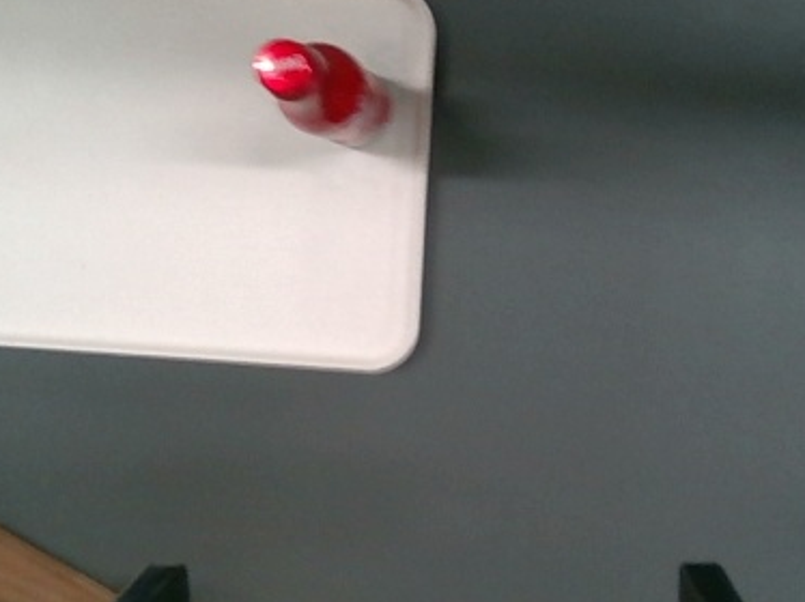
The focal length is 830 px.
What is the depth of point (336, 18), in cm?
56.4
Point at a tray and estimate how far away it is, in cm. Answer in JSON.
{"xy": [106, 192], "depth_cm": 58.1}
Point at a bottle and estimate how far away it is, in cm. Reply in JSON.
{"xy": [330, 99], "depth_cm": 42.2}
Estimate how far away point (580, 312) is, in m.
0.58
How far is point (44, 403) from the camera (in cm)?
59.8
